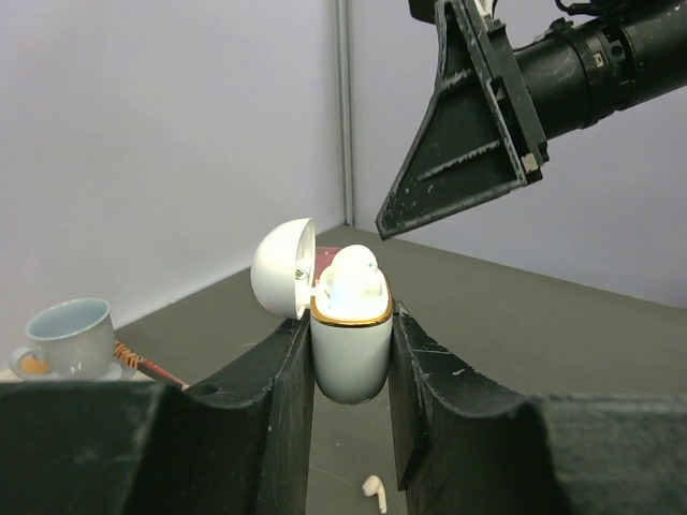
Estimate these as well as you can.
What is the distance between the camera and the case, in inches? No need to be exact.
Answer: 4 inches
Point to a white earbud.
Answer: (353, 275)
